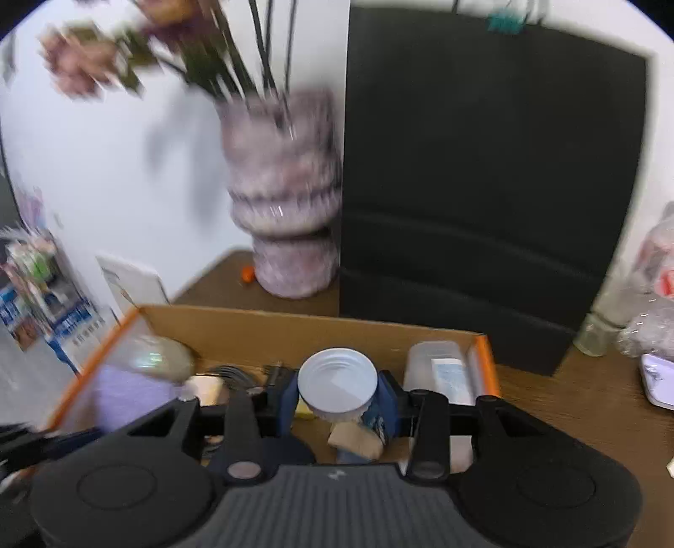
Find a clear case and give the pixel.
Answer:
(442, 371)

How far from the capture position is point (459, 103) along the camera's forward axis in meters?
0.19

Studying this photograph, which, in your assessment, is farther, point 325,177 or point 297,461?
point 325,177

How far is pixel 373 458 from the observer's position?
21.5cm

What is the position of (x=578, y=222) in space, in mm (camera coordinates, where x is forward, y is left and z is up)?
(188, -189, 63)

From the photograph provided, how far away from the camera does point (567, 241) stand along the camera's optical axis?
20.2cm

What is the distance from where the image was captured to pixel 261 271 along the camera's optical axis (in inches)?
15.08

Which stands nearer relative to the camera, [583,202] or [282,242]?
[583,202]

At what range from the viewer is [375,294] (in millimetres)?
323

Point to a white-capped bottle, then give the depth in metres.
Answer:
(337, 380), 0.122 metres

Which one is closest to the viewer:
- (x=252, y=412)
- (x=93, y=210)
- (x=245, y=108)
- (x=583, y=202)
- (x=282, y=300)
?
(x=252, y=412)

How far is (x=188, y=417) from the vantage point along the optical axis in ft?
0.24

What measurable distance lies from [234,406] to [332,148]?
0.927 ft

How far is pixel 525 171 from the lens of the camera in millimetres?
194

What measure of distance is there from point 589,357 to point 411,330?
0.25 m

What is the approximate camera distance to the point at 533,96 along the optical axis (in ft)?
0.52

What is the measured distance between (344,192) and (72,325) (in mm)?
1447

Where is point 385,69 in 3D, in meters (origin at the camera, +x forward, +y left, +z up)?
(0.194, -0.036, 0.182)

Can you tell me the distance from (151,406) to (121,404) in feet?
0.10
